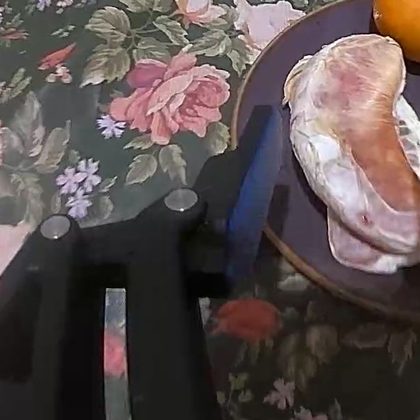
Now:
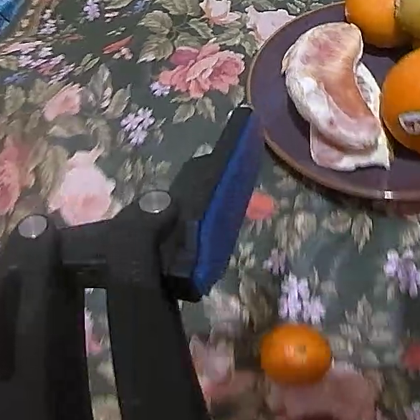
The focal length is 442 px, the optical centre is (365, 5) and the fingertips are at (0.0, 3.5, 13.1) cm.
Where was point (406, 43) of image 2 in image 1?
out of view
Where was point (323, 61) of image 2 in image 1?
[348, 103]
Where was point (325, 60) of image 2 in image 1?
[350, 100]
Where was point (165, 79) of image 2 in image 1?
[119, 110]
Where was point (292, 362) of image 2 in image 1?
out of view
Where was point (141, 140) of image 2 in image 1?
[83, 210]
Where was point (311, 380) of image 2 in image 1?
out of view
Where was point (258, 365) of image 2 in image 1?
out of view
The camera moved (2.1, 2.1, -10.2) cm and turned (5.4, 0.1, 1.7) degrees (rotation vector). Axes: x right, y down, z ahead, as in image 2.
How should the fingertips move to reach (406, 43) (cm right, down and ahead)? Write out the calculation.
Same point in image 1: out of view, so can't triangulate
Estimated depth ≈ 33.7 cm
Right of the camera = (x − centre x) × depth ÷ focal length = (406 − 365) × 33.7 ÷ 442 = 3.1 cm
Down from the camera = (y − centre y) × depth ÷ focal length = (43 − 5) × 33.7 ÷ 442 = 2.9 cm
From the fingertips = (right, down, depth) − fingertips = (3.1, 2.9, 33.7) − (0.0, 3.5, 13.1) = (3.1, -0.6, 20.6) cm
Between the fingers? no
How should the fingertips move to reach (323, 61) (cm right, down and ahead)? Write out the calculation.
Same point in image 1: (348, 103)
Lens distortion: small
Without the rotation = (348, 103) rotated by (-5.4, -0.1, -1.7) degrees = (350, 148)
Disparity in y = 148 − 61 = 87 px
Pixels from centre = 148 − 5 = 143 px
Depth = (focal length × move down − pixels from centre × move ahead) ÷ disparity = (442 × 2.1 − 143 × (-10.2)) ÷ 87 = (928.2 − (-1458.6)) ÷ 87 = 2386.8 ÷ 87 = 27.4 cm
Right of the camera = (x − centre x) × depth ÷ focal length = (323 − 365) × 27.4 ÷ 442 = -2.6 cm
Down from the camera = (y − centre y) × depth ÷ focal length = (61 − 5) × 27.4 ÷ 442 = 3.5 cm
From the fingertips = (right, down, depth) − fingertips = (-2.6, 3.5, 27.4) − (0.0, 3.5, 13.1) = (-2.6, 0.0, 14.3) cm
Between the fingers? no
